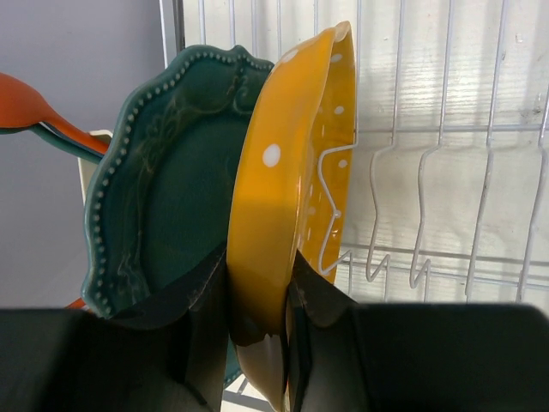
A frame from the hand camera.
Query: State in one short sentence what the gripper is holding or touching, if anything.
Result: The gripper is holding a yellow-orange dish with white dots.
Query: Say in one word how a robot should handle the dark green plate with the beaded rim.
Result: Gently
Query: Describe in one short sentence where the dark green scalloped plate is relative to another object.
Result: The dark green scalloped plate is next to the yellow polka-dot dish.
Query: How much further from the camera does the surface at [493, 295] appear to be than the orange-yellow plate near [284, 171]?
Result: Around 167mm.
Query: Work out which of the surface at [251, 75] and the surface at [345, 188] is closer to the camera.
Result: The surface at [251, 75].
